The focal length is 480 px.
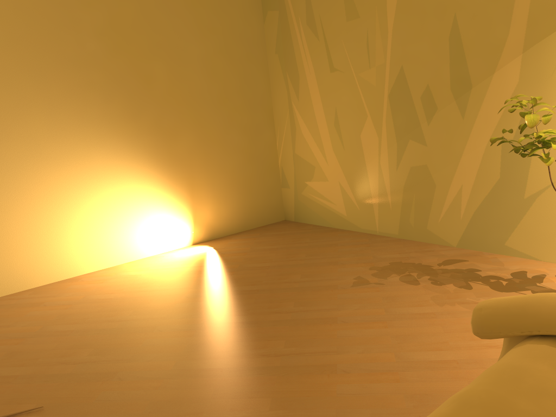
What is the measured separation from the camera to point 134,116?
3230 millimetres

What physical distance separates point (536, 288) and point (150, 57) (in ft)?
8.80

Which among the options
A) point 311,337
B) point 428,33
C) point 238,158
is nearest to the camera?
point 311,337

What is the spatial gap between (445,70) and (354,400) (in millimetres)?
1930

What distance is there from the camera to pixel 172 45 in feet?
11.0

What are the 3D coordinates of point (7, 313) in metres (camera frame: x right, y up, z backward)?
(-1.43, -0.55, -2.54)

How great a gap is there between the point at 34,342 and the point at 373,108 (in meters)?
2.31

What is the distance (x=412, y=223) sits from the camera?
303 cm

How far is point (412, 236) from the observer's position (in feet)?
10.0

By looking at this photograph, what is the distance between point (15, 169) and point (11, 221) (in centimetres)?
31

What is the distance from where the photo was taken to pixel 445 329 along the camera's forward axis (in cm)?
182

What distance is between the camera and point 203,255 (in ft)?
10.7

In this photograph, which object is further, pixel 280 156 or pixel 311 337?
pixel 280 156

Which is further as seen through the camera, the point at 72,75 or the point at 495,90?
the point at 72,75

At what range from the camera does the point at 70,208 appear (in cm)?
303

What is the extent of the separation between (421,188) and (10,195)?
2444mm

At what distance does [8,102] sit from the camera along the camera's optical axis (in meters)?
2.77

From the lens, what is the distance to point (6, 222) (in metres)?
2.82

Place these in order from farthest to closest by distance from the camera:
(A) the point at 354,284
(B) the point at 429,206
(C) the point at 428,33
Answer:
(B) the point at 429,206
(C) the point at 428,33
(A) the point at 354,284

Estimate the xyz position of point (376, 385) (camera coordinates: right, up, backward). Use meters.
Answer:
(0.31, -0.55, -1.51)

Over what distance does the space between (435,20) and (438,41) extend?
0.11m

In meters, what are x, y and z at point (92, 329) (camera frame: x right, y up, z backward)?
(-0.85, -0.55, -2.20)

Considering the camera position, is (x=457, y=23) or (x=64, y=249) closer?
(x=457, y=23)
